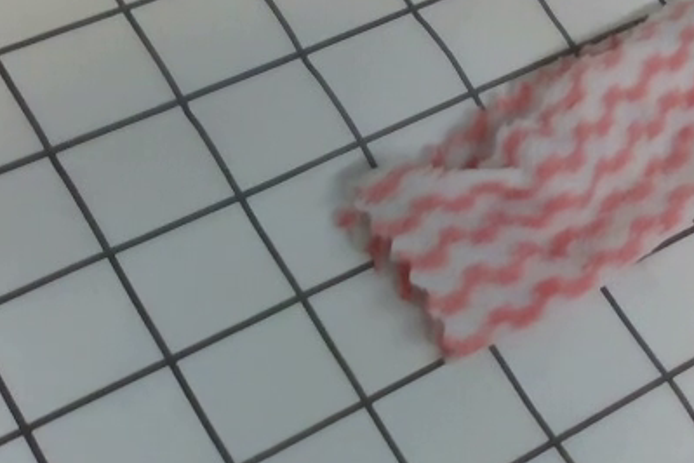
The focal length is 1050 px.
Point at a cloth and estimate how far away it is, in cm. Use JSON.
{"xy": [602, 152], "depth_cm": 37.6}
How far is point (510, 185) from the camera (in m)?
0.364
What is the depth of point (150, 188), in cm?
34.9
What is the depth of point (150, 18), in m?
0.373
